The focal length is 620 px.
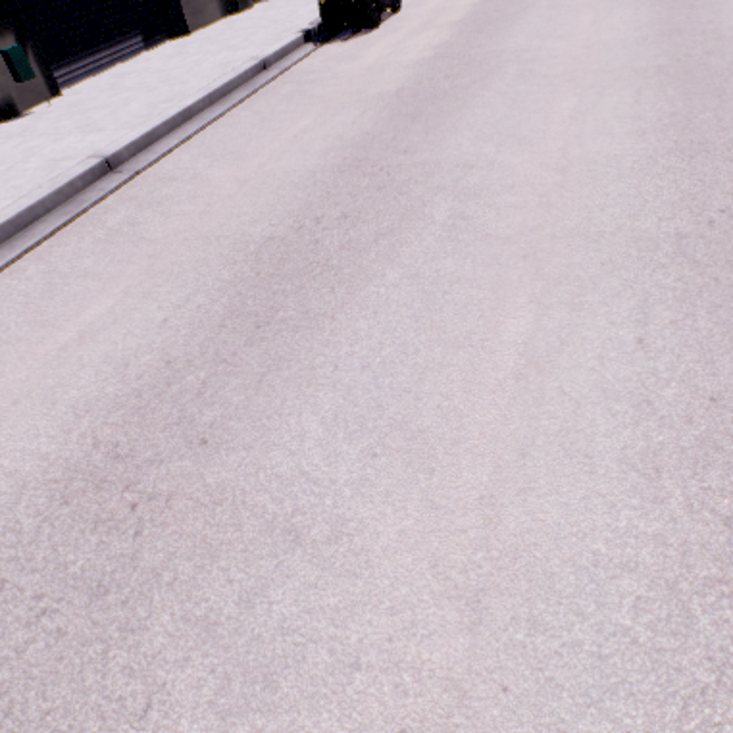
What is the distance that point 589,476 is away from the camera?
10.5 feet

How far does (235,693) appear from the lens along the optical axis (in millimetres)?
2634

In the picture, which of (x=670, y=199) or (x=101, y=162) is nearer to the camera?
(x=670, y=199)

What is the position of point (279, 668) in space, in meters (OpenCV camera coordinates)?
(-0.38, 1.34, 2.69)

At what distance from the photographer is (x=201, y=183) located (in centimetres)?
791

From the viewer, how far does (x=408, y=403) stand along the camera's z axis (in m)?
3.92

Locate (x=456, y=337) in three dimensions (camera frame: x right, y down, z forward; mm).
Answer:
(653, -199, 4387)

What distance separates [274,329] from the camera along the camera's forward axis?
4.89 metres

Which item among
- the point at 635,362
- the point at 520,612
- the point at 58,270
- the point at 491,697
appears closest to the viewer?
the point at 491,697

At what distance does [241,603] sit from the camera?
2986 mm

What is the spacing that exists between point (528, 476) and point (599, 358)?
1113 millimetres

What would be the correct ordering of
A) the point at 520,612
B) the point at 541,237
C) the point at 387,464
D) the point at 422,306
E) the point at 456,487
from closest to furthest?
the point at 520,612 → the point at 456,487 → the point at 387,464 → the point at 422,306 → the point at 541,237

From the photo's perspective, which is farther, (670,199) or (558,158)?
(558,158)

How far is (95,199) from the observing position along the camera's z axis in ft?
26.0

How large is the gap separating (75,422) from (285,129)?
618 cm

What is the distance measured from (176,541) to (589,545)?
2161mm

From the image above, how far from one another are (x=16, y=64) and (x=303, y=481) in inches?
445

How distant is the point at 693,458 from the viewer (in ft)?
10.4

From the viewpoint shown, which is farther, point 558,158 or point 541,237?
point 558,158

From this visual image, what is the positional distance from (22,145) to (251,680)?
32.8 ft

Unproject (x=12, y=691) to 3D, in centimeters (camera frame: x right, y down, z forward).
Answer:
(-162, 150, 284)

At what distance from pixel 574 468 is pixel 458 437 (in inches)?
26.7

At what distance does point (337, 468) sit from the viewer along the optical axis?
3582mm
